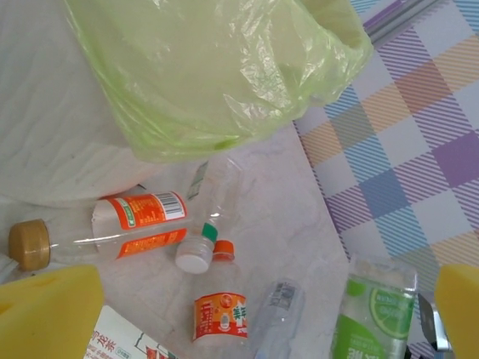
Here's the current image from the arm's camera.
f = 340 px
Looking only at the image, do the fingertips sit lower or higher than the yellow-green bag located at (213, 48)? lower
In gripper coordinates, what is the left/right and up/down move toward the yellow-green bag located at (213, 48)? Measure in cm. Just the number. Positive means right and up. (-2.4, 5.0)
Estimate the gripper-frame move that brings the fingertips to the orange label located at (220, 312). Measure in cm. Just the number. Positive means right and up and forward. (-4.7, -22.7, 17.2)
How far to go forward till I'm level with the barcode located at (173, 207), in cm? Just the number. 22.2
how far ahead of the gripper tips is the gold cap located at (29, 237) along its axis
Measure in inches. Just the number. 5.3
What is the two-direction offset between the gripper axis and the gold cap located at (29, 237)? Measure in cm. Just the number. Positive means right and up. (-18.2, -9.6)
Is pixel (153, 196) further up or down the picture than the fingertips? up
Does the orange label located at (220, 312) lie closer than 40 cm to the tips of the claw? yes
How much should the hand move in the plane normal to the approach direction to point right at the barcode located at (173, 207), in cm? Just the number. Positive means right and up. (-9.7, -12.9)
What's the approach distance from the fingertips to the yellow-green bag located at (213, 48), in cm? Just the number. 8.8
